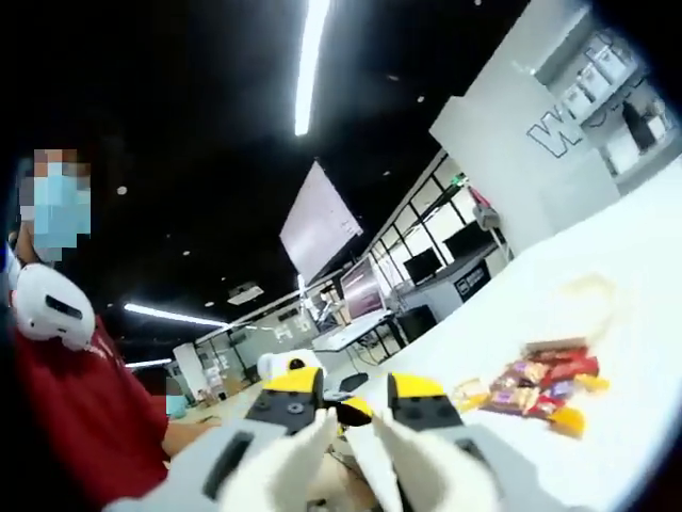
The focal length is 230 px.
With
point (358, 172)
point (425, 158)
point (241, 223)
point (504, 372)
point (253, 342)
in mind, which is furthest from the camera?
point (253, 342)

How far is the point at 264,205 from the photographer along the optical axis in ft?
8.848

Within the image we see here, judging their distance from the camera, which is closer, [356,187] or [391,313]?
[391,313]

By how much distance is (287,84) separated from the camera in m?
1.301

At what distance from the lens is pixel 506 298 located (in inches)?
22.59

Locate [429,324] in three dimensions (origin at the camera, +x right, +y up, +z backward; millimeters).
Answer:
(958, -677, -2614)

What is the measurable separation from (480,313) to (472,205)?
335.7cm

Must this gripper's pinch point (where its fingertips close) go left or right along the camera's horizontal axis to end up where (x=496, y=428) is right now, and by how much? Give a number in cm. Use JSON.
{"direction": "right", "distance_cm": 16.1}

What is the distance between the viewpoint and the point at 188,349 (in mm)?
4600

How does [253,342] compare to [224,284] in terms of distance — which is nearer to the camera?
[224,284]

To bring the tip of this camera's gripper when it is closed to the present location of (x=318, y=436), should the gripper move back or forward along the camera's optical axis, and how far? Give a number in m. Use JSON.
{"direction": "back", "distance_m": 0.065}

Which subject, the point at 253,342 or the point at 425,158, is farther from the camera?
the point at 253,342

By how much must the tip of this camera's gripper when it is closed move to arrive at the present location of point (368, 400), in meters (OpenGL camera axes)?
(0.025, -0.254, -0.340)

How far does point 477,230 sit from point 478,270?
1065 millimetres

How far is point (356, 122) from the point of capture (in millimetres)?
2106

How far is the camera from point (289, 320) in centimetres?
505.6

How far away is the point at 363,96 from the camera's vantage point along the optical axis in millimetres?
1770

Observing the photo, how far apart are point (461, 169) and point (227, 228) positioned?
10.638 feet

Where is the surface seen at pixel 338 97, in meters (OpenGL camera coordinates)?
(-0.140, 1.660, -1.679)

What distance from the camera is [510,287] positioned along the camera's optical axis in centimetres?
63.6

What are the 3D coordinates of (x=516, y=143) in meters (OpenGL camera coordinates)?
(1.850, 1.437, -1.721)

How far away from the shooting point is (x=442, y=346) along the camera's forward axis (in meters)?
0.561

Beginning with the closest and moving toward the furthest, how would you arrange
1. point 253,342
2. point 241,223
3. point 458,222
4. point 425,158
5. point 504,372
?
point 504,372, point 241,223, point 425,158, point 458,222, point 253,342

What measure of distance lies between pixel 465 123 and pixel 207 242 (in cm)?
379.0

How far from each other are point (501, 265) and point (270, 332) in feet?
15.940

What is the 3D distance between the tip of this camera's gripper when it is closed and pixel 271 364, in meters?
0.175

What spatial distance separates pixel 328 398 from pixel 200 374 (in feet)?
21.019
